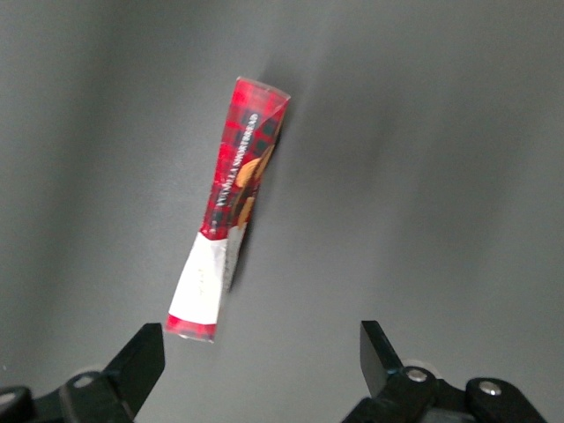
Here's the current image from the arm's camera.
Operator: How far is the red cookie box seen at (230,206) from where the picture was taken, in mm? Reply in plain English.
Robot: I'd say 258 mm.
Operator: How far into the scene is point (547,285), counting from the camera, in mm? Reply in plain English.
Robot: That's 413 mm.
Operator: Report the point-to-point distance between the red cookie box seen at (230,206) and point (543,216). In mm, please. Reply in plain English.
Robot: Estimated: 368 mm.
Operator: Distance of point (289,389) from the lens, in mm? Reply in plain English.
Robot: 409 mm or so.
